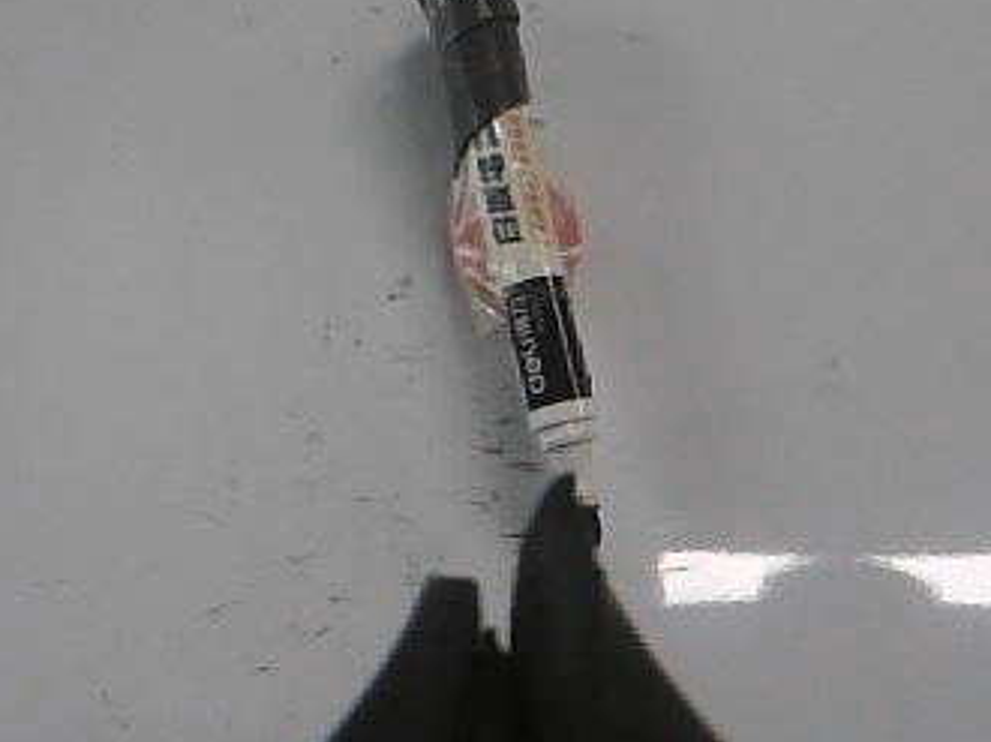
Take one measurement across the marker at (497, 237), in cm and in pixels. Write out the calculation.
Actual span ~ 2.8 cm
Opposite edges: (453, 244), (575, 226)
Apparent span = sqrt((575 - 453)**2 + (244 - 226)**2) = 123 px
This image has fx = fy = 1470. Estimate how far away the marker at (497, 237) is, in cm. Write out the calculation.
Distance = focal length * actual span / apparent span = 1470 * 2.8 / 123 = 33.5 cm
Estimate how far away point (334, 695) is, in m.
0.326
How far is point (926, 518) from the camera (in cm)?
33.1
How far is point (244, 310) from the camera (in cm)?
34.6
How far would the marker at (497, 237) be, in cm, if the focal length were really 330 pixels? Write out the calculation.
Distance = focal length * actual span / apparent span = 330 * 2.8 / 123 = 7.5 cm
